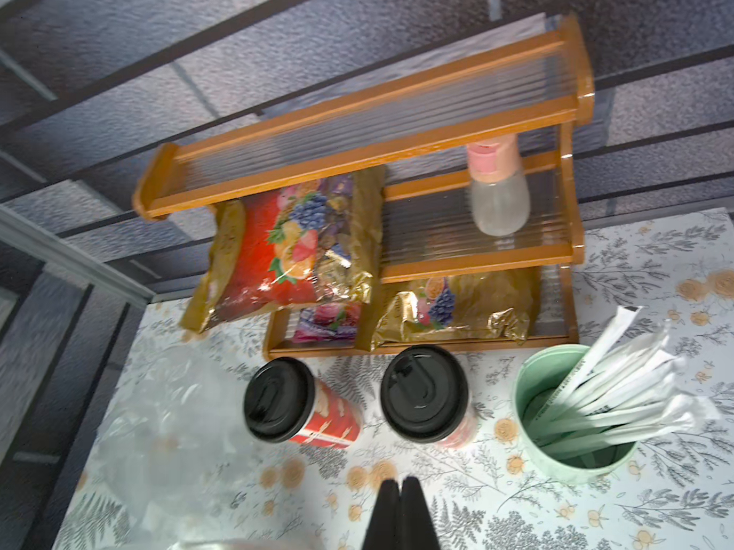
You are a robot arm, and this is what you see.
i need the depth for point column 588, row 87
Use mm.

262mm.

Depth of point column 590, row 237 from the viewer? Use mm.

520mm.

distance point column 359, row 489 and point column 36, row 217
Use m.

0.743m.

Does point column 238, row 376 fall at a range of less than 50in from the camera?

Yes.

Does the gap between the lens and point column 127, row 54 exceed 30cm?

Yes.

